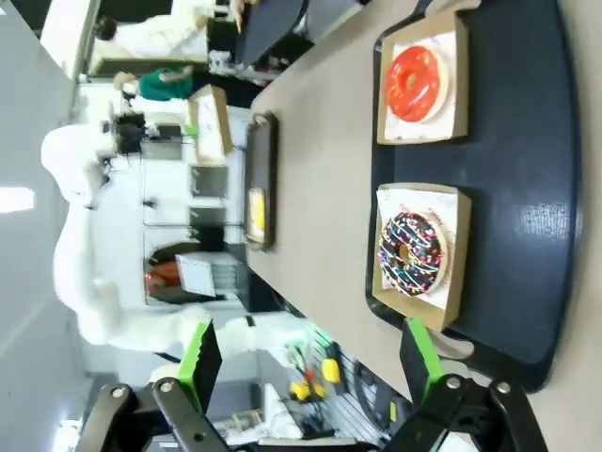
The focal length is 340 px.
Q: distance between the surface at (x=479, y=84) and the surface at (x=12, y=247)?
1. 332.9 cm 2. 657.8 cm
1
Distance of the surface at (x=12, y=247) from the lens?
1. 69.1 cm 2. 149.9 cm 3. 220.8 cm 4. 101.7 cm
3
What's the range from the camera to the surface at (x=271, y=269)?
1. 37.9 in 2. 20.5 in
1
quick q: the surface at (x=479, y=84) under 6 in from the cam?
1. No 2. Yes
1
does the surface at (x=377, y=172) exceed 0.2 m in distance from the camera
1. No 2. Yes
2
